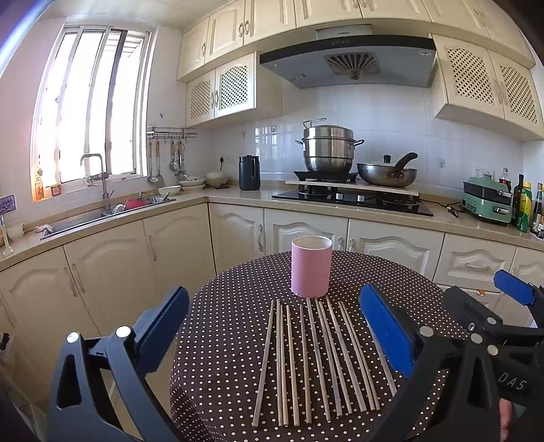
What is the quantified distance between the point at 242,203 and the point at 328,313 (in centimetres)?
81.1

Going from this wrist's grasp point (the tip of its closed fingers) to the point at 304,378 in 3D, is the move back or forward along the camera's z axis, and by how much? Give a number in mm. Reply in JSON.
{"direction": "forward", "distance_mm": 93}

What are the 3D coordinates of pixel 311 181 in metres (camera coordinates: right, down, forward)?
(0.184, -0.231, 1.014)

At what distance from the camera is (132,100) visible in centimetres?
113.7

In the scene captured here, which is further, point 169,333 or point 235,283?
point 235,283

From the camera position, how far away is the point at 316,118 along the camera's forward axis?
129.8 centimetres

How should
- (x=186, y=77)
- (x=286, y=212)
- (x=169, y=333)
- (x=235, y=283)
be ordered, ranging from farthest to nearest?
(x=186, y=77), (x=286, y=212), (x=235, y=283), (x=169, y=333)

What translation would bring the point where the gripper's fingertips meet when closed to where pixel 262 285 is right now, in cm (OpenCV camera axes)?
(-2.6, 9.6, 32.9)

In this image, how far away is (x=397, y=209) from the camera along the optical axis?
0.785 meters

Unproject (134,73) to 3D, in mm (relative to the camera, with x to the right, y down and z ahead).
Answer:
(-1143, -1259, 1058)

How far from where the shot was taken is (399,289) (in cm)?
40.2

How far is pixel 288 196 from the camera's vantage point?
1.017 meters

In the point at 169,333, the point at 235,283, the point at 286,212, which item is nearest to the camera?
the point at 169,333

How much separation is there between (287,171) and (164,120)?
1.099 meters

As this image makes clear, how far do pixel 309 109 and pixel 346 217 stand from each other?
0.942 m

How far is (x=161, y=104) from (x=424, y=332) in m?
1.873

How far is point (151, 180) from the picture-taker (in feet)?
4.480

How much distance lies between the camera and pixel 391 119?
1034 millimetres

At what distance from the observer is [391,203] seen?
0.891 metres

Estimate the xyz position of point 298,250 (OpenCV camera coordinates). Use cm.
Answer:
(4.5, 4.3, 39.1)

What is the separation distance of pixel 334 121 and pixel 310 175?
0.559 meters

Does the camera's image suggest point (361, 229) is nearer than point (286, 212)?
Yes

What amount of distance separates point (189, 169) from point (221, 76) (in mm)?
835

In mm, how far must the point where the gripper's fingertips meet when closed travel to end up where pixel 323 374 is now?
203

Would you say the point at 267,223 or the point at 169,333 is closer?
the point at 169,333

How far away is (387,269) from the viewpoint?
49.6cm

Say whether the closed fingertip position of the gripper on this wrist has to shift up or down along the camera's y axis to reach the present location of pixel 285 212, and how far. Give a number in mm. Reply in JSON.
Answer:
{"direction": "up", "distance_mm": 104}
